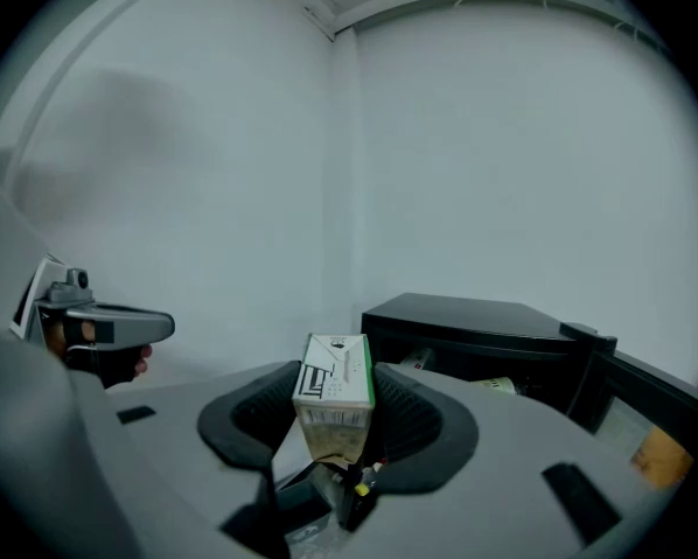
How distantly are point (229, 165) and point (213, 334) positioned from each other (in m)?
0.451

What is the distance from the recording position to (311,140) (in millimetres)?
609

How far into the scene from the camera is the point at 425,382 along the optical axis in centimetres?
6.8

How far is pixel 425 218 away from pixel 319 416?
1.982 ft

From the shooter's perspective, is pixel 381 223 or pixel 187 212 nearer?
pixel 187 212

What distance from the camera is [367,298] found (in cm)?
66.7

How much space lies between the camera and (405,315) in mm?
282

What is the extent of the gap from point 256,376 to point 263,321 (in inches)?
19.33

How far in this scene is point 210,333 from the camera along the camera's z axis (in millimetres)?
363

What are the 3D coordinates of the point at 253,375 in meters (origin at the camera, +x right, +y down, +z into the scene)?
(-0.044, 0.045, 0.069)

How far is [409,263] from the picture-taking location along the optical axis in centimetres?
58.2

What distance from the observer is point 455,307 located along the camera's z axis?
1.155ft

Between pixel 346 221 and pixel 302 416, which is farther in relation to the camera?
pixel 346 221

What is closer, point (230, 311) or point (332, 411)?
point (332, 411)

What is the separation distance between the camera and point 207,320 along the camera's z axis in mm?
356

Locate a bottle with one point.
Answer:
(497, 388)

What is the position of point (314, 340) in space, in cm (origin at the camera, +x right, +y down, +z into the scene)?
(-2.2, 3.8, 10.6)

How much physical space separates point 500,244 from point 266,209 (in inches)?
28.09

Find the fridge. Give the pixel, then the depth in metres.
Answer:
(481, 325), 0.228 metres
